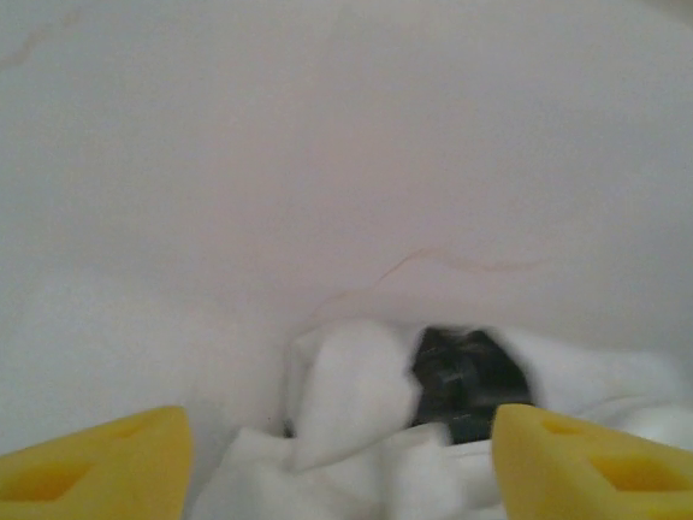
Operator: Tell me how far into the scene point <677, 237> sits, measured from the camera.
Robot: 31.0 cm
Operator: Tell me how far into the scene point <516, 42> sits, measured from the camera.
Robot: 32.5 cm
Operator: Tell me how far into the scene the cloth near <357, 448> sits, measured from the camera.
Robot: 17.8 cm
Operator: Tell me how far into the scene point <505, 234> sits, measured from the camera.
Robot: 26.9 cm
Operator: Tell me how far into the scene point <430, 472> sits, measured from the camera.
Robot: 16.9 cm
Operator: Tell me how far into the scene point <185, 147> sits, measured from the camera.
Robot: 22.8 cm
